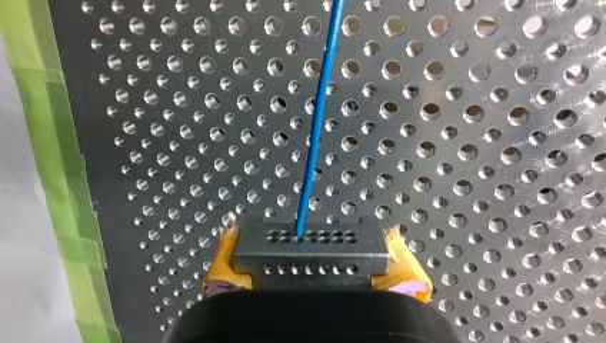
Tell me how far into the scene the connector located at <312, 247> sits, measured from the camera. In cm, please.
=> 11.3 centimeters
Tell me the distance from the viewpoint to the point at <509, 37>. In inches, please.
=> 7.5 inches
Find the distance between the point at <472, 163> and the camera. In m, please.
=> 0.221 meters
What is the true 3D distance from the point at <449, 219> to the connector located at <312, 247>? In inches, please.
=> 5.8 inches
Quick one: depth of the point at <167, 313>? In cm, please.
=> 34.0 centimeters
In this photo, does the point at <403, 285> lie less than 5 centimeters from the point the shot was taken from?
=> No
